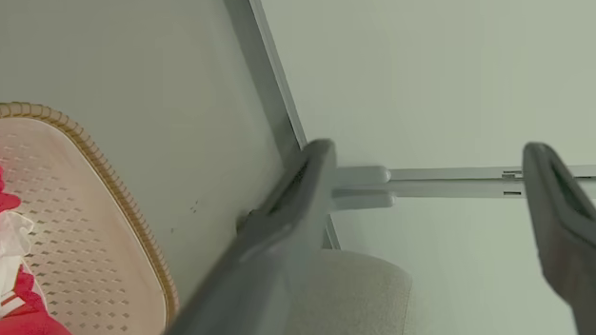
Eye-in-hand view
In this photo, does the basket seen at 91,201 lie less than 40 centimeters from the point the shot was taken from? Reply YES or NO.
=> NO.
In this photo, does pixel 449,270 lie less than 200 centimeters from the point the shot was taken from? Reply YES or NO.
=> YES.
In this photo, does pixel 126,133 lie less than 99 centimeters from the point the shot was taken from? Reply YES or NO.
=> YES.
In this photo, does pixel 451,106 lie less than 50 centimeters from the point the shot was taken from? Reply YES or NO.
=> NO.
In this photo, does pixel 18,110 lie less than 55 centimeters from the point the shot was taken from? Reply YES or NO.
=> YES.
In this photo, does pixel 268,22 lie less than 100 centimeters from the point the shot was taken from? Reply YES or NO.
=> YES.
